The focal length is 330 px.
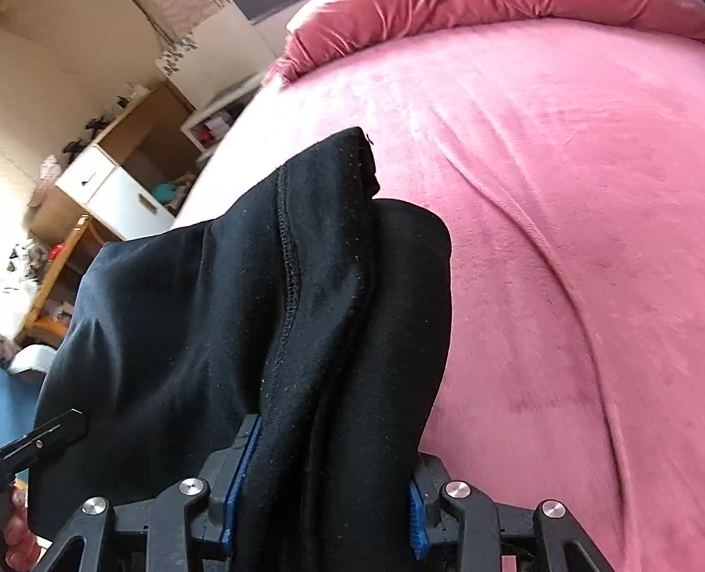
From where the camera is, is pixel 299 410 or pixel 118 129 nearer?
pixel 299 410

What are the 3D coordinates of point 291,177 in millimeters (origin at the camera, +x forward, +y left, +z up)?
(115, 21, 39)

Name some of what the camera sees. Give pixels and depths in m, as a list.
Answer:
- cloth [216, 310]: 0.127 m
- white cabinet [108, 190]: 1.081 m

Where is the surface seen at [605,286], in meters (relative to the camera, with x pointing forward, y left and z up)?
(0.162, -0.156, 0.006)

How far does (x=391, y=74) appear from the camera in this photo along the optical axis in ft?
1.61

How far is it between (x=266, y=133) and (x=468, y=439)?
57.6 cm

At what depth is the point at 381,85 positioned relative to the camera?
472 mm

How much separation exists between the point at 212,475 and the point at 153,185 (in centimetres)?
202.3

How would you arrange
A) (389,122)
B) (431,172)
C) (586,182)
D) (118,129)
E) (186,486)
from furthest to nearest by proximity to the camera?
(118,129)
(389,122)
(431,172)
(586,182)
(186,486)

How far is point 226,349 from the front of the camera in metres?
0.12

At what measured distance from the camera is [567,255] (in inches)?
7.31

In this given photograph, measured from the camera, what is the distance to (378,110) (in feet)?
1.35

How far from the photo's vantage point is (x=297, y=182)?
11.3 cm

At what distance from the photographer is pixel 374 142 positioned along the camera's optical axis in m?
0.36

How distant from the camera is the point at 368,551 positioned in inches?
2.51

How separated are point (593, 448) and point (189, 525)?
174 millimetres

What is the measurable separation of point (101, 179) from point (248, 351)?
145.4 centimetres

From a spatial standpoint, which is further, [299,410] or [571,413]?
[571,413]
